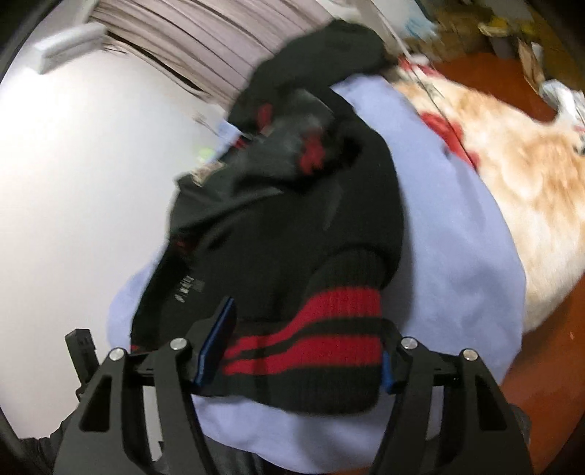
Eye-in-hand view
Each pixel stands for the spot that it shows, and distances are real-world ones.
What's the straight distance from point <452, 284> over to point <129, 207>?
approximately 45.3 in
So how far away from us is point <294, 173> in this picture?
approximately 11.9 in
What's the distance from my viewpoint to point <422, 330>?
approximately 4.4 in
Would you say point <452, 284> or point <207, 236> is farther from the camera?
point <207, 236>
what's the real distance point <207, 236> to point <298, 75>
approximately 18.1 in
